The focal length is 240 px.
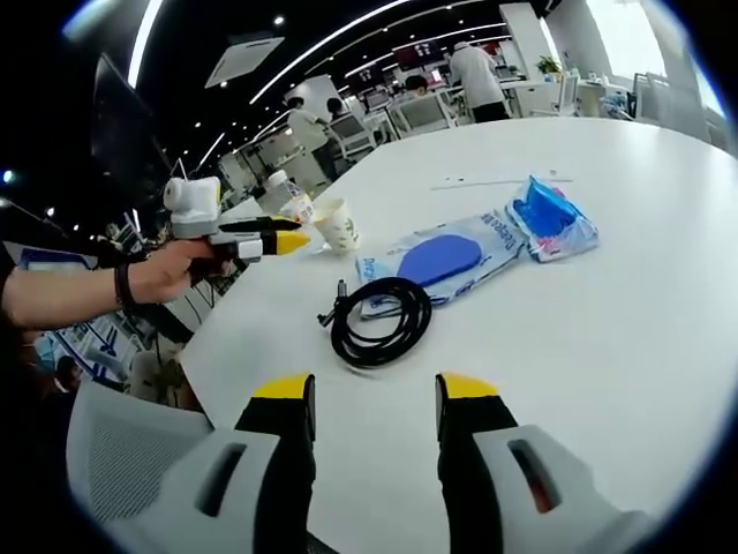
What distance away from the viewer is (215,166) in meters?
4.355

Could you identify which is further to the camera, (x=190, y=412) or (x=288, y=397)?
(x=190, y=412)

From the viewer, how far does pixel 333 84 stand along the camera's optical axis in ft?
13.931

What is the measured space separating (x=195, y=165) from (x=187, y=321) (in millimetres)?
4665

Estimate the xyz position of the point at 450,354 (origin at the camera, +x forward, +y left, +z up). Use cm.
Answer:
(20.8, -7.1, -7.5)

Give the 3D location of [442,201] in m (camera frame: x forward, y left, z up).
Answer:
(0.420, -0.125, 0.131)

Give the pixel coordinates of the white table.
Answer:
(600, 346)

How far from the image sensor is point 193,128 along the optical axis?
10.623ft

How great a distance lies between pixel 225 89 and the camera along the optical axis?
2836mm

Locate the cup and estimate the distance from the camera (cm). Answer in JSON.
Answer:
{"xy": [338, 223], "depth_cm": 38.4}

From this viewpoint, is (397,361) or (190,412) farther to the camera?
(190,412)

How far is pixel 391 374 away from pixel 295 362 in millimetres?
130

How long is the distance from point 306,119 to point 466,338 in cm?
359.3

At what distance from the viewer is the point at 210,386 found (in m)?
0.309

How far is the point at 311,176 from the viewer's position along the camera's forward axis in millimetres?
4358

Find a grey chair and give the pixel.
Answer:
(127, 456)

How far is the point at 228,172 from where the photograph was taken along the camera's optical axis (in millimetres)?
4555

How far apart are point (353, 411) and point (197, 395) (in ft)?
1.027

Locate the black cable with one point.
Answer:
[381,323]

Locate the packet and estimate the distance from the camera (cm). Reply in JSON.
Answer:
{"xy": [450, 260], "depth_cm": 28.4}

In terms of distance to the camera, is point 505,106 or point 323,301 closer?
point 323,301

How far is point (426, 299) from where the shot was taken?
0.821ft
